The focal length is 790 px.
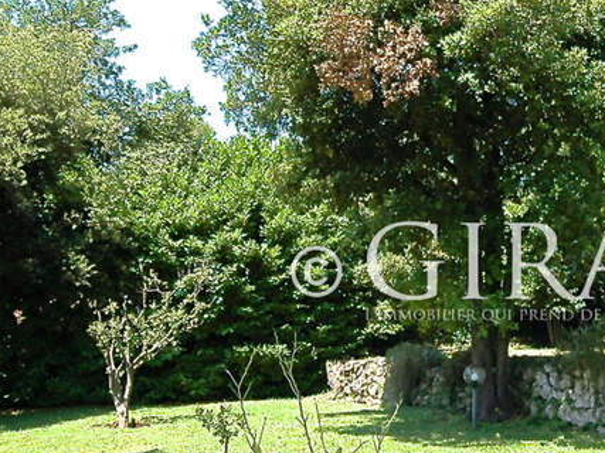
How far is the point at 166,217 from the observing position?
17.3m

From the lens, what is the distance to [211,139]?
64.0 feet

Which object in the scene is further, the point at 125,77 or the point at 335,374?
the point at 125,77

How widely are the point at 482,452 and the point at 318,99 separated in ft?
16.2

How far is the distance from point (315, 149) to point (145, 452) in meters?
4.47

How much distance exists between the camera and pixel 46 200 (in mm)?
16491

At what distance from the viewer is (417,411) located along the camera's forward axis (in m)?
13.6

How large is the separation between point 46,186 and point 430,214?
849cm

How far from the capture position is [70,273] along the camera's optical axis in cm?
1633

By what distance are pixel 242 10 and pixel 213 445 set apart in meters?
5.93

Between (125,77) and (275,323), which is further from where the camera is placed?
(125,77)

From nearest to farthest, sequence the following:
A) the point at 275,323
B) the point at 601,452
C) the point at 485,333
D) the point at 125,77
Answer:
the point at 601,452
the point at 485,333
the point at 275,323
the point at 125,77

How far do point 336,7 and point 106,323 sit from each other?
6799mm

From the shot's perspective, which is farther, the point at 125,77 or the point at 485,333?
the point at 125,77

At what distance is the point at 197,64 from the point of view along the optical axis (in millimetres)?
12608

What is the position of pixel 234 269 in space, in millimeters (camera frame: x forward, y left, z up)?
(17188, 1258, -914)

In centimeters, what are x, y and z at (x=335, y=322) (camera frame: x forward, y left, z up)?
(1817, -82, -216)

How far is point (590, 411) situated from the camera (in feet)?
34.7

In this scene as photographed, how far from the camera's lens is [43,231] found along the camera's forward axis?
16212 millimetres

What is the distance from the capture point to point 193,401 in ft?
56.6

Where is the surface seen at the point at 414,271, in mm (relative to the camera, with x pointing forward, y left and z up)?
(13238, -1903, -747)

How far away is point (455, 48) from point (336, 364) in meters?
9.51

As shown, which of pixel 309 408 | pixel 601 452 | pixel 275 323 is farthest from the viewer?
pixel 275 323
